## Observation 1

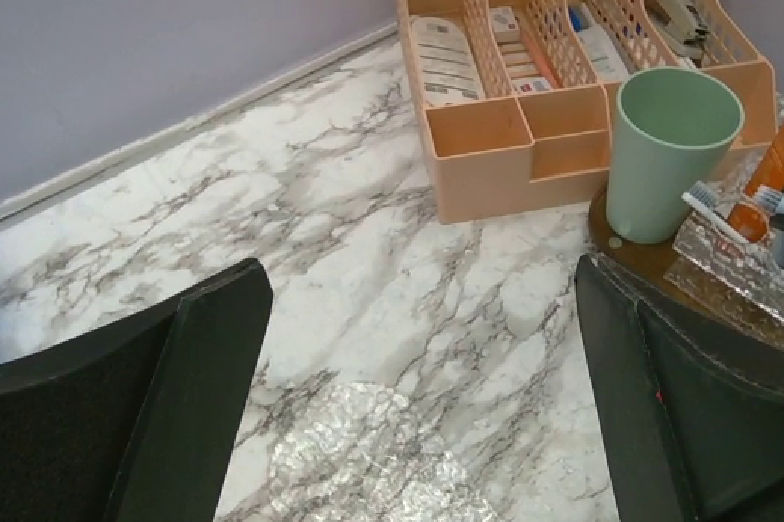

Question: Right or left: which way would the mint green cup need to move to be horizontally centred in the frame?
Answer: Left

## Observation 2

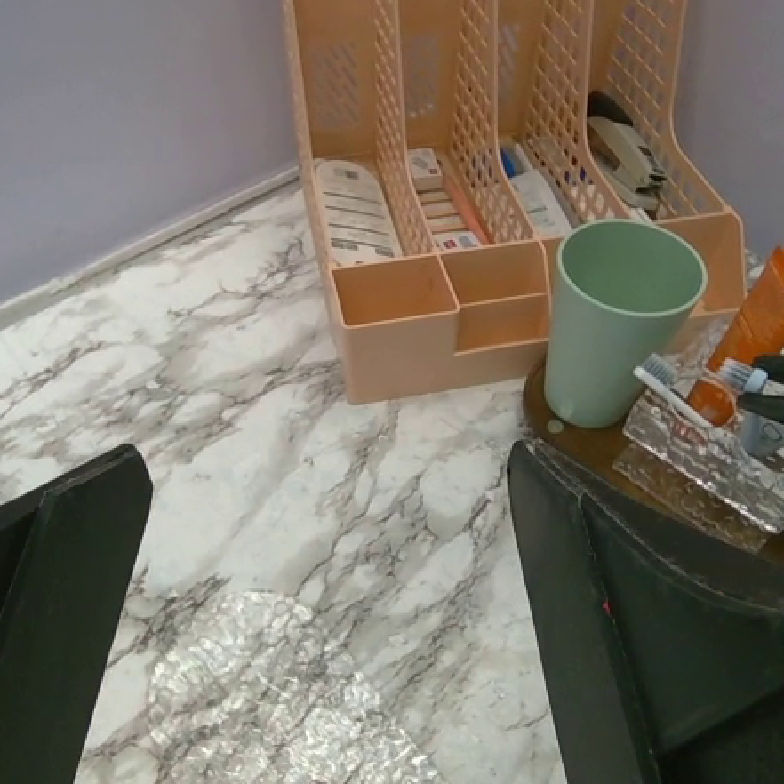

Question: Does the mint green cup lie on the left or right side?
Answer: Right

